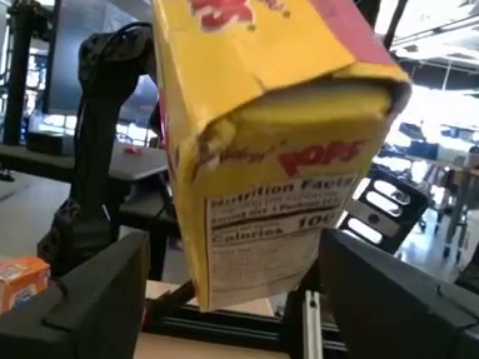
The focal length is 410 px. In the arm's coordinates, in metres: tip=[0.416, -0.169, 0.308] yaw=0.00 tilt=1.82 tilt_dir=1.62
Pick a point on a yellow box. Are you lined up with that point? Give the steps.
Yellow box: at (285, 88)
Going straight down, the gripper lands at: (230, 243)
Error right in the image ≈ 0.005 m
Error up in the image ≈ -0.009 m (measured in the arm's xy plane; from this camera angle, the point appears above the landing spot)
Image right, in the arm's axes = (cos(yaw), sin(yaw)) = (cos(0.00), sin(0.00)) = (1.000, 0.000)
Image up, in the arm's axes = (-sin(yaw), cos(yaw)) = (0.000, 1.000)
Move = error right × image right + error up × image up = 0.005 × (1.000, 0.000) + (-0.009) × (0.000, 1.000) = (0.005, -0.009) m
New position = tip + move = (0.416, -0.169) + (0.005, -0.009) = (0.421, -0.178) m
Distance to move = √(0.005² + (-0.009)²) = 0.010 m
Lined up (within 0.02 m)? 0.010 < 0.02, so yes
